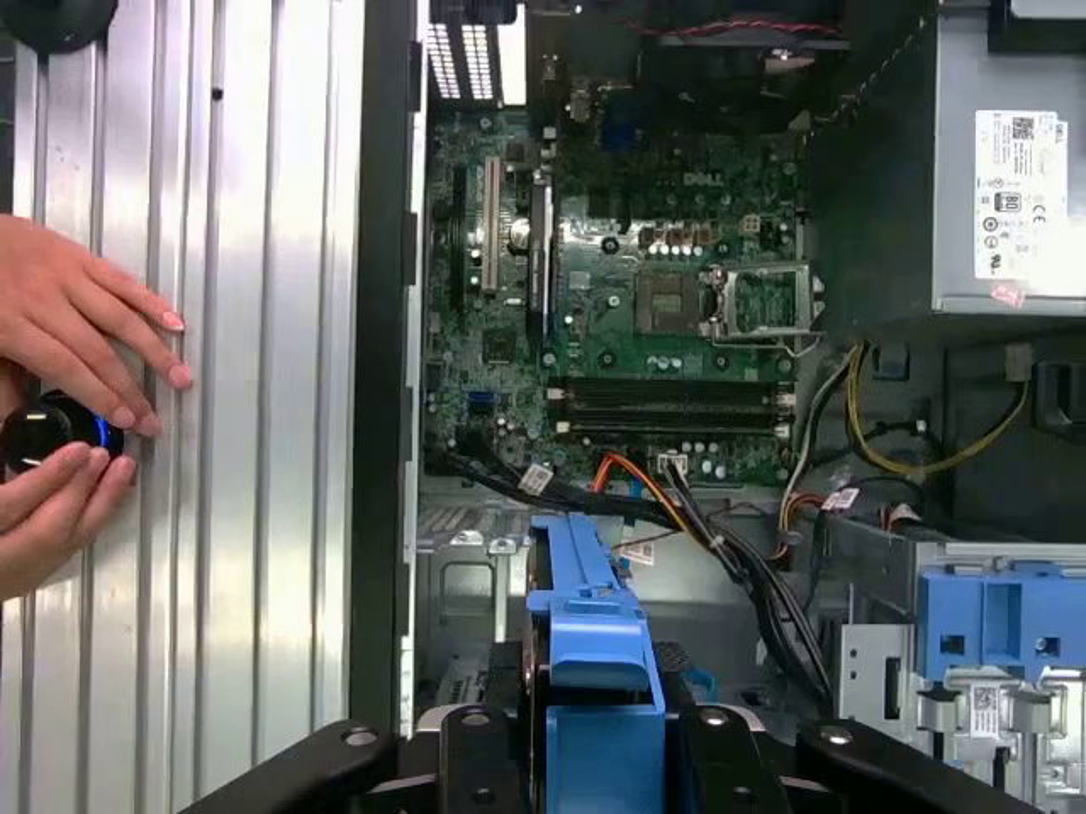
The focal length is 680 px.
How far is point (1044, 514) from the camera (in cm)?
36.0
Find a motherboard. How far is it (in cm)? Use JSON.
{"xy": [623, 295], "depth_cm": 44.6}
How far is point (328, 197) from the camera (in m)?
0.463
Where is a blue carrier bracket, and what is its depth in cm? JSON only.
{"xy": [604, 741], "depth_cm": 11.7}
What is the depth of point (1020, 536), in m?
0.373
